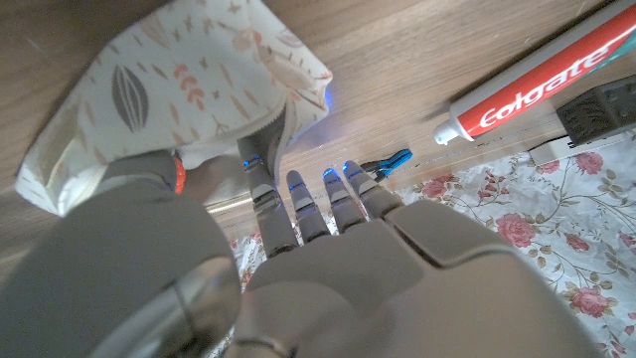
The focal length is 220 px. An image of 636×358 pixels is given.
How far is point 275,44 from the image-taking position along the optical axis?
3.62 inches

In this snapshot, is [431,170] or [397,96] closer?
[397,96]

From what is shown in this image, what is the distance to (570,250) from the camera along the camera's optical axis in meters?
0.518

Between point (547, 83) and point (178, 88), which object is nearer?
point (178, 88)

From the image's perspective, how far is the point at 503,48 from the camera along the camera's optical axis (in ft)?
0.501

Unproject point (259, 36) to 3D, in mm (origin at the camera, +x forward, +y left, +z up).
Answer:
(89, 21, 55)

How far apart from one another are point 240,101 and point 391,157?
0.274 m

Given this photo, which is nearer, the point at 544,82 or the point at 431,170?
the point at 544,82

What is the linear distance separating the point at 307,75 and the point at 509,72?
6.56 inches

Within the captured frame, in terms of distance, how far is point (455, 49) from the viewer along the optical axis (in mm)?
140

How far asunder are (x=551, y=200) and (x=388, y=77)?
0.703 m

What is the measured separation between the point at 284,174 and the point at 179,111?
0.623ft

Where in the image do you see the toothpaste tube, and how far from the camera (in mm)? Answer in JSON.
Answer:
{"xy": [556, 82], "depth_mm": 153}

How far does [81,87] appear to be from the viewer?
0.090m

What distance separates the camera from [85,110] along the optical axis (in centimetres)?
8.9

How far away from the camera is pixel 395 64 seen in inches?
5.44

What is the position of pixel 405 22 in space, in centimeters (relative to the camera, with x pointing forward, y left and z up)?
(11.1, -4.7, 7.4)

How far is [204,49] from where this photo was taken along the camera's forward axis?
0.278 feet
